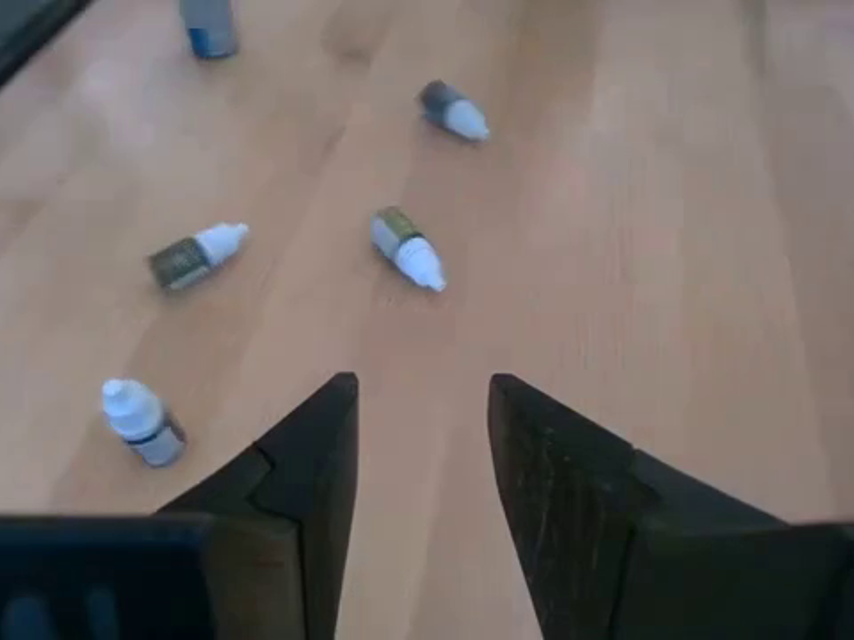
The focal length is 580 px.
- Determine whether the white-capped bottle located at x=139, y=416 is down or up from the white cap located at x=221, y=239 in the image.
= down
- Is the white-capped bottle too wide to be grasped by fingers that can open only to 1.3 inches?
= No.
